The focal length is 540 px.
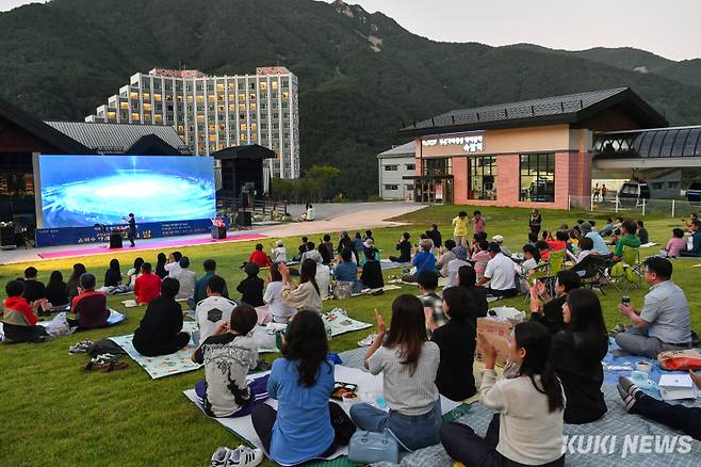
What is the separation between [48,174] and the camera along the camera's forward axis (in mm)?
26422

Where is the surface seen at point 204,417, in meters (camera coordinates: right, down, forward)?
(-1.54, 1.94, 5.71)

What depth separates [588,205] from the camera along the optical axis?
3375cm

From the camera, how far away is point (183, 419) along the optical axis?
5664mm

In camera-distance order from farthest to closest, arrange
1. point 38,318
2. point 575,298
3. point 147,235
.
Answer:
point 147,235
point 38,318
point 575,298

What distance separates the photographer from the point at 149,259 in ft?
67.6

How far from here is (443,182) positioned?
140ft

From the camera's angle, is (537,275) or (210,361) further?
(537,275)

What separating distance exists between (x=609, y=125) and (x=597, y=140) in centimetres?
163

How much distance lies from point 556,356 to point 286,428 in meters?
2.41

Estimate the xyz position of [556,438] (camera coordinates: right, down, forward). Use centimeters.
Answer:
(142, 141, 372)

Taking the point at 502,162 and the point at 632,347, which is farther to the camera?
the point at 502,162

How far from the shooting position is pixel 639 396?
207 inches

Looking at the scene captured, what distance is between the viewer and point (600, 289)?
1076cm

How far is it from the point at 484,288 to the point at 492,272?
0.75m

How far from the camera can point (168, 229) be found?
28.8 m

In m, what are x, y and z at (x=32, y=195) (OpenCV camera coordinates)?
(-17.88, -2.13, 30.47)

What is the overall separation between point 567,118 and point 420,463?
33.1m

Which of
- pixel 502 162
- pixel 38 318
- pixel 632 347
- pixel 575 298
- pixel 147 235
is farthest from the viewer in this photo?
pixel 502 162

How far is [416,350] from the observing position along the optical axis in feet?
14.2

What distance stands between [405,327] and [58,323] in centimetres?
718

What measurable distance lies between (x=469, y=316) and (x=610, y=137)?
117 feet
